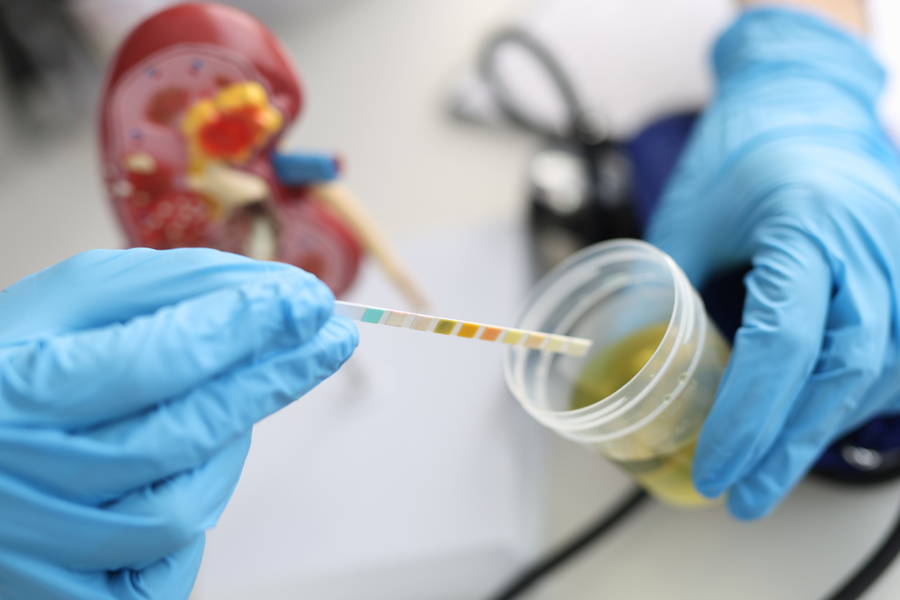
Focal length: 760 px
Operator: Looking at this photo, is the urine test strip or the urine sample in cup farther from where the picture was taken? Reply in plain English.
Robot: Looks like the urine sample in cup.
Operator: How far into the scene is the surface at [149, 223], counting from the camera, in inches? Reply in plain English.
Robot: Roughly 10.7in.
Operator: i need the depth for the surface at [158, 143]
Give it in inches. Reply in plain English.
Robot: It's about 10.2in away.
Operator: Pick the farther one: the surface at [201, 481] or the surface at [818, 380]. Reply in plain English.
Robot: I think the surface at [818, 380].
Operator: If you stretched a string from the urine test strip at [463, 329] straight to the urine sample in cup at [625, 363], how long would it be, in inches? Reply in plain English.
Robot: Best guess: 3.0in.
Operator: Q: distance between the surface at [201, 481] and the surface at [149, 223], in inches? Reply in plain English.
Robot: That's roughly 4.6in.
